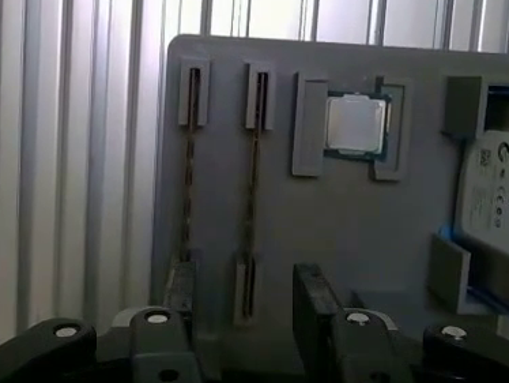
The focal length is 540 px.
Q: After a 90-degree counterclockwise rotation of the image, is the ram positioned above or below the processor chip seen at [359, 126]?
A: below
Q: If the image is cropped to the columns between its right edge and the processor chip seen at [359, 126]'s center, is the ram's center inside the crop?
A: no
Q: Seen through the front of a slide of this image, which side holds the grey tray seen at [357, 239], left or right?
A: right
